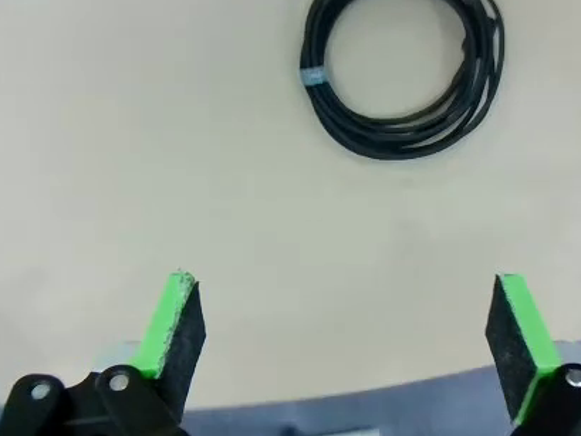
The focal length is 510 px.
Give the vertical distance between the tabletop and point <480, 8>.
0.019m.

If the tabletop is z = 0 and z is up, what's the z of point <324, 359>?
0.000m.

